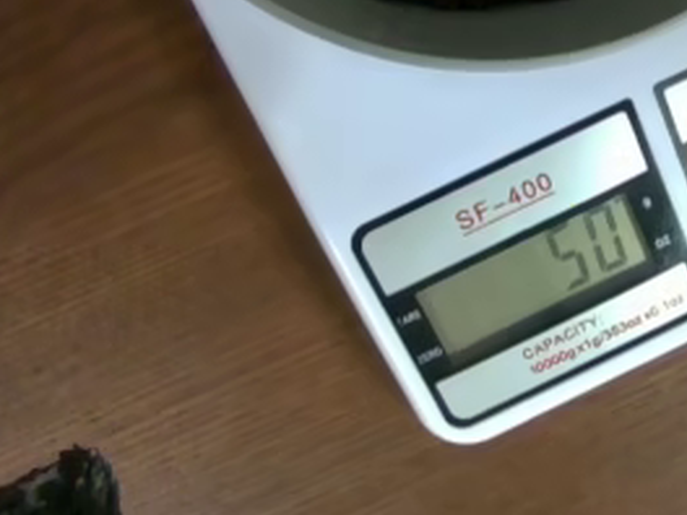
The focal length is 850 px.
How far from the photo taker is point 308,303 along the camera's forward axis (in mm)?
214

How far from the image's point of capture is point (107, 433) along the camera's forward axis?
22.6cm

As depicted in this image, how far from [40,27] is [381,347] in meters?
0.105

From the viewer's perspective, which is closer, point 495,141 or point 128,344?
point 495,141

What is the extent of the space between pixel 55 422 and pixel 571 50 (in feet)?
0.517

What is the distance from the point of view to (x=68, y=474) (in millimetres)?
97

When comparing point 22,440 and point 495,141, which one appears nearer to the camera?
point 495,141

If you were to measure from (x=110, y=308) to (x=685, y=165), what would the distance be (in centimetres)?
14.0

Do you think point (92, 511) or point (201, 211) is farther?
point (201, 211)

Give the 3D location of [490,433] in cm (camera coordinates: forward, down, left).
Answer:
(20.2, 4.2, -3.5)

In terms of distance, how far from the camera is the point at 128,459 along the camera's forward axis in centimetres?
22.7

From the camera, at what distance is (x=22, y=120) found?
0.210 m

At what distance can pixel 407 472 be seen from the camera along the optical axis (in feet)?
0.731

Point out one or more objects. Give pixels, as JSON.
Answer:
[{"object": "bowl", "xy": [474, 19]}]

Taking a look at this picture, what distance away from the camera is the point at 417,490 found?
224 mm

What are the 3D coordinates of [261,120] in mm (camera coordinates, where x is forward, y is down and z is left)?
(182, -28, 16)

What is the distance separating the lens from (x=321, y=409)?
0.220 metres
